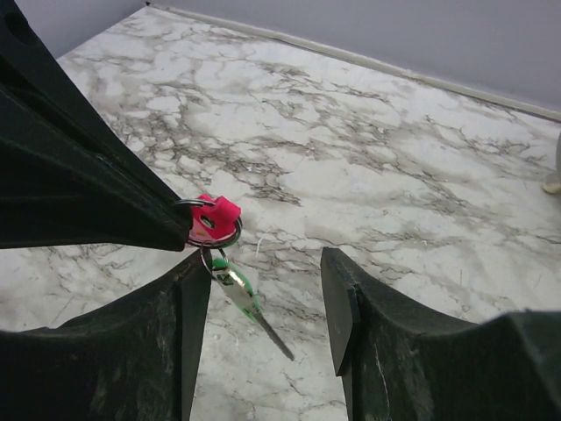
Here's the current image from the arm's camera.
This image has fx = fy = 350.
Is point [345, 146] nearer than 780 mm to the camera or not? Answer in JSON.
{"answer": true}

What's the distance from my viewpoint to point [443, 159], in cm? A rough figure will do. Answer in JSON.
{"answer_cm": 48}

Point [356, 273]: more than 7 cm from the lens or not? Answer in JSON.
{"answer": true}

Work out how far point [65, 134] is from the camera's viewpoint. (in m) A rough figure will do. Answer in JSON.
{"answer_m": 0.10}

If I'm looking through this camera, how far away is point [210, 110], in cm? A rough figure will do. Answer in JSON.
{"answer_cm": 54}

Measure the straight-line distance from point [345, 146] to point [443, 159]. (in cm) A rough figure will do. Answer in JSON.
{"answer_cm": 13}

